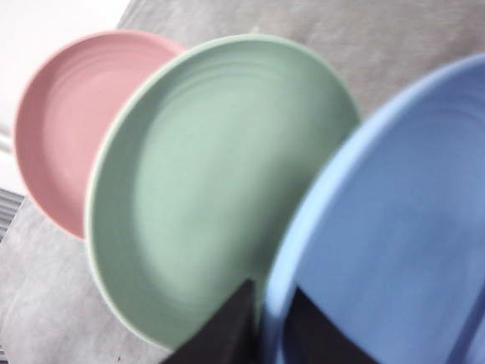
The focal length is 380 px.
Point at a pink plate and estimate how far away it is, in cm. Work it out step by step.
Location: (72, 98)
Endpoints: (34, 199), (125, 30)
Size in the image = sqrt((125 - 34)^2 + (199 - 30)^2) = 192 px
Physical size ≈ 16.2 cm
Depth = focal length * physical size / size in the image = 380 * 16.2 / 192 = 32.1 cm
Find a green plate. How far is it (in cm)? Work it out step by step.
Location: (211, 155)
Endpoints: (126, 325), (279, 39)
Size in the image = sqrt((279 - 126)^2 + (325 - 39)^2) = 324 px
Physical size ≈ 17.6 cm
Depth = focal length * physical size / size in the image = 380 * 17.6 / 324 = 20.6 cm
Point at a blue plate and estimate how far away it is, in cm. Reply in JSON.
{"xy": [405, 243], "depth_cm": 17.4}
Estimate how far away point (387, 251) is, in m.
0.169
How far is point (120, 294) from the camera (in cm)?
20.3
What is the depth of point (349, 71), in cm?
37.3
